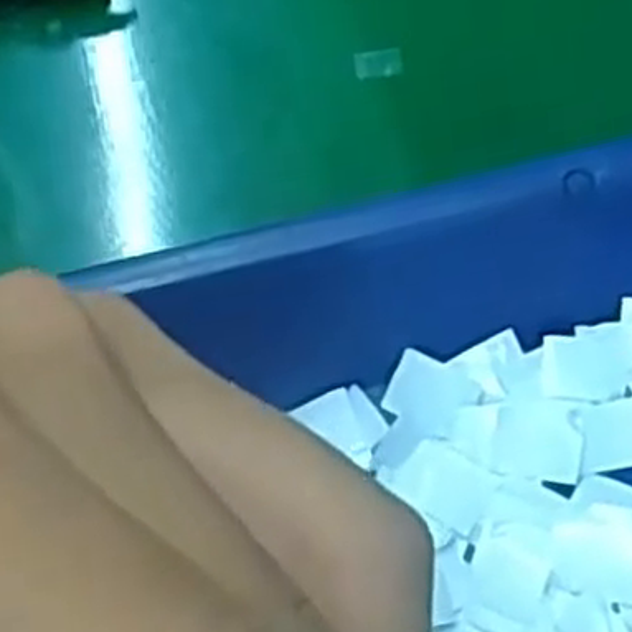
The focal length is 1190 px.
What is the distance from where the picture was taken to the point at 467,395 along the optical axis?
268mm

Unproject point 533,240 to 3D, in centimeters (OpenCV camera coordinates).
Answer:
(4.9, -1.7, 26.5)

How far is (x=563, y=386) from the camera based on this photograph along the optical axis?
268mm

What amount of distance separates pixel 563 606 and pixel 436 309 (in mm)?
71

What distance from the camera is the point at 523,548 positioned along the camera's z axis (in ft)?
0.826

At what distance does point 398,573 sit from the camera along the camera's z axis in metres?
0.138

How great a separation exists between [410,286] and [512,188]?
0.102ft

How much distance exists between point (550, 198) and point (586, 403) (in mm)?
46

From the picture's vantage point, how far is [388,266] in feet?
0.860

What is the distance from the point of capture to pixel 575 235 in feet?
0.870

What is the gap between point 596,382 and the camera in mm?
268

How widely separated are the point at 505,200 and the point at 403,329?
37 millimetres

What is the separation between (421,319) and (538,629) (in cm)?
7.3

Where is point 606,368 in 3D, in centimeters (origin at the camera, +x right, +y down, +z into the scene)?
(6.7, 1.2, 26.9)

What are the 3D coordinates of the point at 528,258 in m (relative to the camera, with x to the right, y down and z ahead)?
(0.048, -0.013, 0.267)

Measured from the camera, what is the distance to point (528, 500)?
25.7cm

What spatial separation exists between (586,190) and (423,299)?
0.043 metres

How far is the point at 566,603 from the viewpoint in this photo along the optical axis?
245mm
